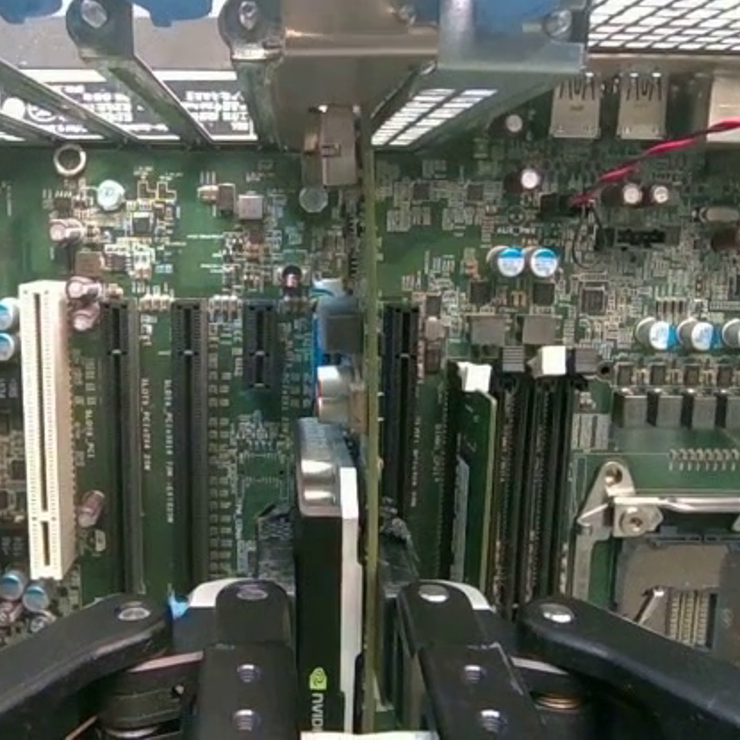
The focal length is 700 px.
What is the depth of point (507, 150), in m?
0.200
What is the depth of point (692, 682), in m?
0.081
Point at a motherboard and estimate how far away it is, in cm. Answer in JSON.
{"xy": [205, 241], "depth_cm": 20.5}
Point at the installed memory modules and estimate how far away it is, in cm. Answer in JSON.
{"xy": [473, 493], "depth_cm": 19.7}
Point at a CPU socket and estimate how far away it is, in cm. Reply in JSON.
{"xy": [687, 553], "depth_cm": 21.6}
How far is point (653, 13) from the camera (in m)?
0.136
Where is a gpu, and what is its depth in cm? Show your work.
Location: (327, 544)
Endpoints: (295, 574), (361, 574)
Apparent size = 361 - 295 = 66 px
Actual size ≈ 1.2 cm
Depth = focal length × actual size / apparent size = 700 × 1.2 / 66 = 12.7 cm
